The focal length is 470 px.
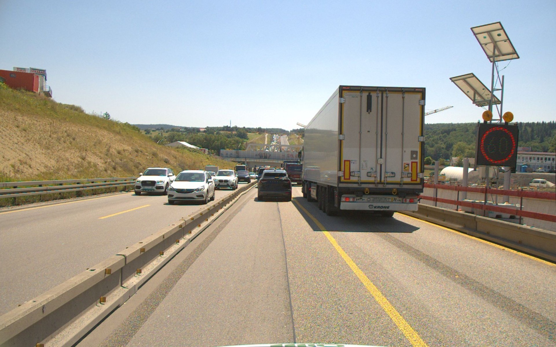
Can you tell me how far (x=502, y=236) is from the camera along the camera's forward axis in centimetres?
1064

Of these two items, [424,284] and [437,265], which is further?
[437,265]

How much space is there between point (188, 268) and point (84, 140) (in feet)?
145

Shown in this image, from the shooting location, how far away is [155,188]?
2844 centimetres

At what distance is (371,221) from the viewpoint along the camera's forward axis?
14.7m

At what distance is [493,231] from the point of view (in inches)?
442

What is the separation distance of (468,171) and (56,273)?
25.3 meters

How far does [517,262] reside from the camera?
27.3 ft

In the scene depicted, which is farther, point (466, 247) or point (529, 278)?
point (466, 247)

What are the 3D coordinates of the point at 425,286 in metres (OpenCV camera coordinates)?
(1.94, 1.50, 6.33)

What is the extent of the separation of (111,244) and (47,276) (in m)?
2.87

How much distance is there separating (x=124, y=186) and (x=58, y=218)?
18.8 meters

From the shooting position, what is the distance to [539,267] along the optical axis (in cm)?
791

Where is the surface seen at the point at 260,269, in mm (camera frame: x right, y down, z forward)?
(-344, 1469, 7278)

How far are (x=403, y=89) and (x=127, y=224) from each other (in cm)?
870

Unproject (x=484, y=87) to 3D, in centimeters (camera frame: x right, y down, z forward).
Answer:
(732, -287, 1700)

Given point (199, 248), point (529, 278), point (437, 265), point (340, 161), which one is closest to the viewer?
point (529, 278)

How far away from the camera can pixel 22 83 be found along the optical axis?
229ft

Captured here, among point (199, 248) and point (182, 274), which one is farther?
point (199, 248)

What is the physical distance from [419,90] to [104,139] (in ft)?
162

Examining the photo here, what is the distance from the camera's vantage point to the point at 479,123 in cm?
1594

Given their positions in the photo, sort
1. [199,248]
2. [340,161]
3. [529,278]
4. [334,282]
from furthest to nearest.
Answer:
[340,161] > [199,248] > [529,278] > [334,282]

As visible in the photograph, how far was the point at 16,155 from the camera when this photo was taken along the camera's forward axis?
29330mm
